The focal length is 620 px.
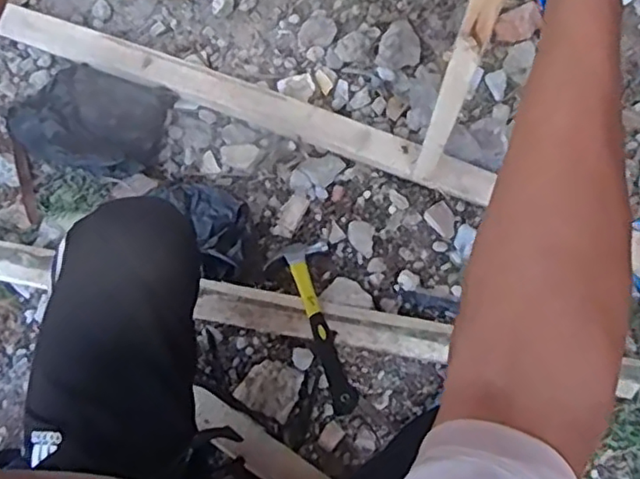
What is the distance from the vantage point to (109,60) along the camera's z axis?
0.924 metres

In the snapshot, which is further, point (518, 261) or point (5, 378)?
point (5, 378)

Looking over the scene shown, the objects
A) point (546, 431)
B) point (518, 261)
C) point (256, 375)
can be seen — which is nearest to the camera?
point (546, 431)

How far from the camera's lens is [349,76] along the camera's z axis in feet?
3.101

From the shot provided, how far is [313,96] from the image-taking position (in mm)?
945

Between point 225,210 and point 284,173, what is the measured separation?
0.363 ft

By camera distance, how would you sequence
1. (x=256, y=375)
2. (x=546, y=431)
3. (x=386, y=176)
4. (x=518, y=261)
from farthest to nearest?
(x=386, y=176)
(x=256, y=375)
(x=518, y=261)
(x=546, y=431)

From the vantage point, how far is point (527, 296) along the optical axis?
0.978 ft

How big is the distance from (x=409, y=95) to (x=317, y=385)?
45.3 centimetres

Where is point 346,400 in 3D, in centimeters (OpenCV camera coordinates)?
(3.0, 18.3, 70.3)

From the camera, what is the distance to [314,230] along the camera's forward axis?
88.6cm

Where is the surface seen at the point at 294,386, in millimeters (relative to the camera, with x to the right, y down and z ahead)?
(-33, 194, 817)

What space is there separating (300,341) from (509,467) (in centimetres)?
60.0

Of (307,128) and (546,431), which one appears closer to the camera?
(546,431)

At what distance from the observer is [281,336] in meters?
0.850

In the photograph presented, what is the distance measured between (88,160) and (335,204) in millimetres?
351

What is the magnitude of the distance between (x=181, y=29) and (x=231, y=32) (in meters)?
0.079

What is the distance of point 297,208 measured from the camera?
885 millimetres

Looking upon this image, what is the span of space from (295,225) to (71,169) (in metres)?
0.340

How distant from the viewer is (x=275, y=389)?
80.4 centimetres

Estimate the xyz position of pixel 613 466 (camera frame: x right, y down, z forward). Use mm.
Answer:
(383, 297, 807)

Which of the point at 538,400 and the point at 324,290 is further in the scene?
the point at 324,290

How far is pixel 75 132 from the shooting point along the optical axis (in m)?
0.857
